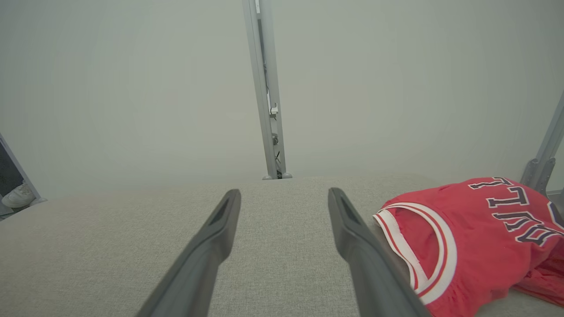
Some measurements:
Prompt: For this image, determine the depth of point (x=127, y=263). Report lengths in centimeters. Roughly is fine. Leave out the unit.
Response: 31

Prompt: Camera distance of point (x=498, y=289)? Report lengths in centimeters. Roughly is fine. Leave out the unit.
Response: 20

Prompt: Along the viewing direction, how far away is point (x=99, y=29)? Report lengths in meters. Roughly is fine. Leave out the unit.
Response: 0.62

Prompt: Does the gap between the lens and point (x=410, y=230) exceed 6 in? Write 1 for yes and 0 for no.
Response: 1

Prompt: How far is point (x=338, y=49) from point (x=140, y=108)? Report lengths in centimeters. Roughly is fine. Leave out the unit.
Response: 67

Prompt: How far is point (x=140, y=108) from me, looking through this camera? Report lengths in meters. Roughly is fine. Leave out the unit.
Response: 0.72

